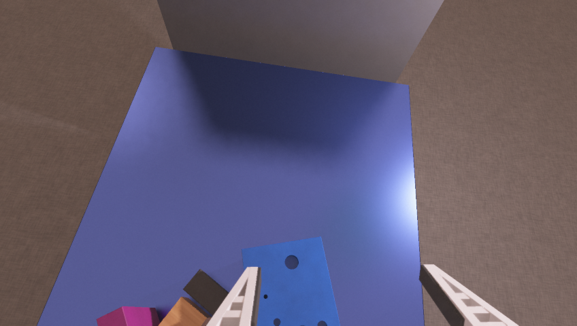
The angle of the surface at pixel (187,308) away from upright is 89 degrees.
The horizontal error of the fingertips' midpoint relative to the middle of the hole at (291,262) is 4.2 cm.
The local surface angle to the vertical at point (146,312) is 0 degrees.
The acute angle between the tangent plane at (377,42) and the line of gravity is 0 degrees.
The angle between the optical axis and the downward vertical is 26 degrees.
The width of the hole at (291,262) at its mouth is 1.7 cm.
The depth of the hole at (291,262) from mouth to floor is 0.8 cm.
